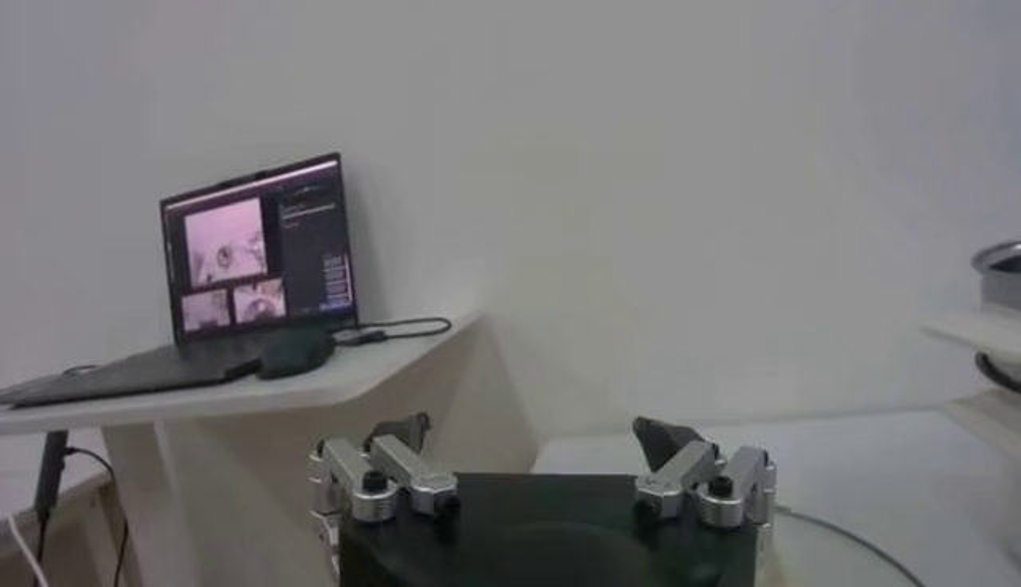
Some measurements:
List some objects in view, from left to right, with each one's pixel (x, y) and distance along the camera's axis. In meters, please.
- black laptop: [249, 257]; 0.805 m
- black computer mouse: [286, 353]; 0.499 m
- black cable: [367, 332]; 0.630 m
- black cable: [985, 364]; 0.359 m

